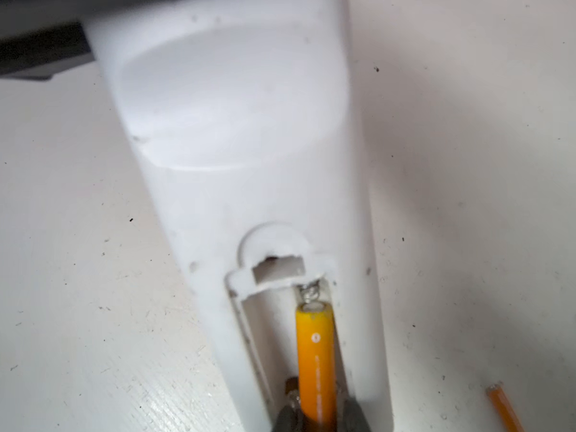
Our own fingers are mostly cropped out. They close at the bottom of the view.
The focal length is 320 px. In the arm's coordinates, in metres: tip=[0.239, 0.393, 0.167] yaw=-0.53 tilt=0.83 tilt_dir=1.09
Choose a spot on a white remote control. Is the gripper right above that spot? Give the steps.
White remote control: at (241, 102)
Where the gripper would land: (317, 419)
Error right in the image ≈ -0.012 m
Error up in the image ≈ 0.059 m
Image right, in the arm's axes = (cos(yaw), sin(yaw)) = (cos(-0.53), sin(-0.53)) = (0.863, -0.506)
Image up, in the arm's axes = (-sin(yaw), cos(yaw)) = (0.506, 0.863)
Move = error right × image right + error up × image up = -0.012 × (0.863, -0.506) + 0.059 × (0.506, 0.863) = (0.019, 0.057) m
Target = tip + move = (0.239, 0.393) + (0.019, 0.057) = (0.258, 0.450) m
Length of the move = √(0.019² + 0.057²) = 0.060 m
Lined up (within 0.02 m)? 0.060 ≥ 0.02, so no
